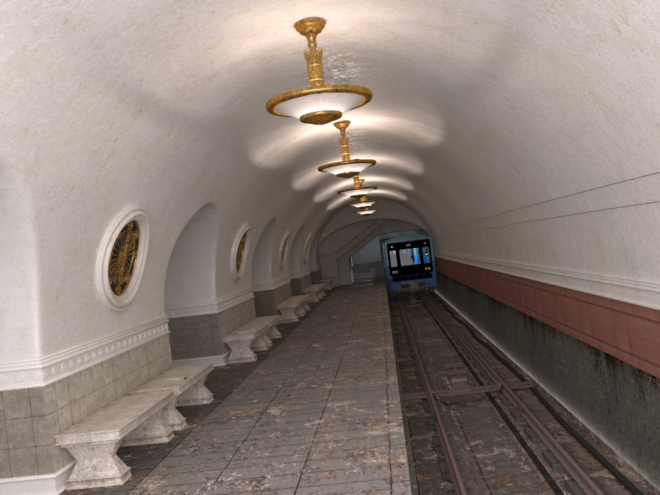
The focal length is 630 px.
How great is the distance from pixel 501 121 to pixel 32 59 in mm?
5373

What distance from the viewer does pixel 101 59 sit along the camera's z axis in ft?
15.8

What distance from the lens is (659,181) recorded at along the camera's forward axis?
16.7 ft

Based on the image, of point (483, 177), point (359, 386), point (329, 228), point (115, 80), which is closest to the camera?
point (115, 80)

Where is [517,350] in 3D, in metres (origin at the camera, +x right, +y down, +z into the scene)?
(3.90, 2.13, 13.07)

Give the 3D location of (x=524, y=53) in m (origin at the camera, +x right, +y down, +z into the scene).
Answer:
(1.69, -1.69, 5.49)

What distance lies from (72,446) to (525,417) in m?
6.35

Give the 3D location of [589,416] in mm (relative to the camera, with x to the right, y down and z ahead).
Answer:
(3565, 2314, 8618)

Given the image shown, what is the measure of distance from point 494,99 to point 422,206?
16894 mm

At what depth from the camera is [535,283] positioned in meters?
10.4

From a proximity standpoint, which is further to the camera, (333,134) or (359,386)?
(333,134)

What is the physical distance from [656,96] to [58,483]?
5845mm

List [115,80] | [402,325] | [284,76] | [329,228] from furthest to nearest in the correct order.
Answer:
[329,228] > [402,325] > [284,76] > [115,80]

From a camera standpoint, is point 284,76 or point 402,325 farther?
point 402,325

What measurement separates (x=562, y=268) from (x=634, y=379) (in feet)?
7.22

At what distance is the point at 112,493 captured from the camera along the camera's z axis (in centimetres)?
551

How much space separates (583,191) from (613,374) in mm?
2282

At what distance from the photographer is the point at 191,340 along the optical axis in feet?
38.3

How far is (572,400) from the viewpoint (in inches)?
369

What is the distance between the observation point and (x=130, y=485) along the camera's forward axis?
565 cm

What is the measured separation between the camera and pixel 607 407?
783 cm

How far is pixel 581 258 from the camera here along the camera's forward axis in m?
7.78

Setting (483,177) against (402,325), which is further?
(402,325)
